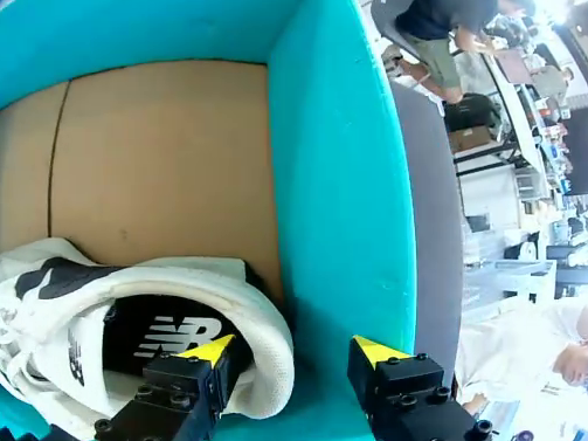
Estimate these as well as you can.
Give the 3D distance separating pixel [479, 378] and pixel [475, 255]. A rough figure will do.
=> 147 cm.
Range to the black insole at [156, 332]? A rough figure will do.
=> 13 cm.
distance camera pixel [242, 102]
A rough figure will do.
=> 21 cm.
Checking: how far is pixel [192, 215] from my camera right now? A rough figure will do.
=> 18 cm.
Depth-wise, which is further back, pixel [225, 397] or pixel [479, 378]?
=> Pixel [479, 378].
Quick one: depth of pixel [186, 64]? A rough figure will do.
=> 19 cm.
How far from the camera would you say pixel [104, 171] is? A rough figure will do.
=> 16 cm.
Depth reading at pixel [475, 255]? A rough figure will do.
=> 169 cm.
